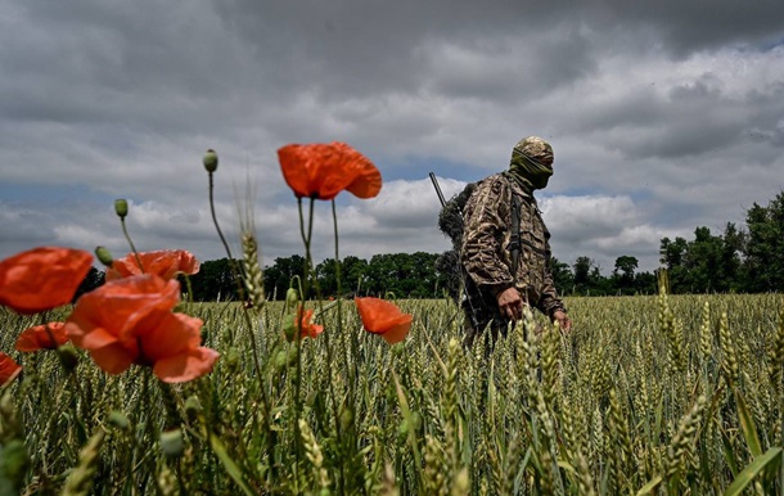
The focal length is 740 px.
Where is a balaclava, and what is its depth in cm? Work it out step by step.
Pixel: (532, 162)
Edges: (531, 136), (532, 189)
Span in pixels = sqrt((532 - 531)^2 + (189 - 136)^2) = 53 px
Physical span: about 25.7 cm
Distance = focal length * physical span / span in pixels = 740 * 25.7 / 53 = 358.8 cm
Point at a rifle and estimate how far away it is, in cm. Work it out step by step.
Pixel: (460, 270)
Edges: (432, 172), (476, 332)
Span in pixels = sqrt((476 - 432)^2 + (332 - 172)^2) = 166 px
Physical span: about 74.6 cm
Distance = focal length * physical span / span in pixels = 740 * 74.6 / 166 = 332.6 cm
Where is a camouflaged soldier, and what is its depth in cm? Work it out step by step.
Pixel: (509, 247)
Edges: (491, 342), (525, 139)
Span in pixels = sqrt((525 - 491)^2 + (342 - 139)^2) = 206 px
Physical span: about 92.2 cm
Distance = focal length * physical span / span in pixels = 740 * 92.2 / 206 = 331.2 cm
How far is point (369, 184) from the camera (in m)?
1.50
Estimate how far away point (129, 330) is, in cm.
131.7
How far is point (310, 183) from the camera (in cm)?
142.1
